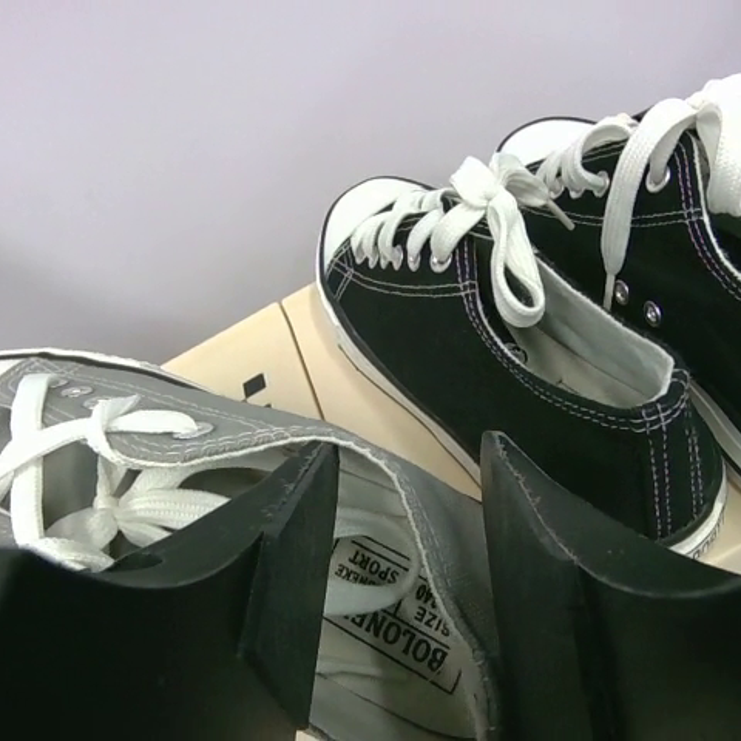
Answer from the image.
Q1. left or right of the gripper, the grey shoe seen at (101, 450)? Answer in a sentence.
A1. From the hand's current position, the grey shoe seen at (101, 450) is to the left.

